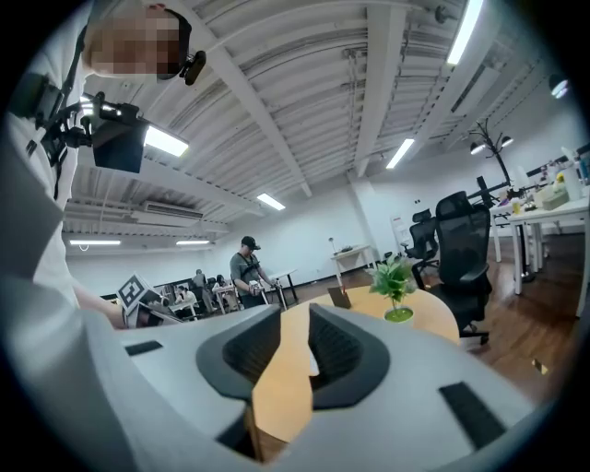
Measured from the camera, the surface at (x=248, y=200) is 3.93 meters away.
Measured point to point, the surface at (x=194, y=274) and the surface at (x=349, y=271) are 5.98 meters apart.
The distance separating the surface at (x=213, y=294) and the surface at (x=375, y=306) is roughly 5.29 meters.
The depth of the surface at (x=324, y=278) is 4.26 meters.
Compared with the surface at (x=375, y=306), the surface at (x=349, y=271) is farther from the lens by 3.41 meters.
Of the surface at (x=213, y=294) and the surface at (x=236, y=175), the camera is farther from the surface at (x=213, y=294).
The photo places the surface at (x=194, y=274) at a depth of 4.97 meters.
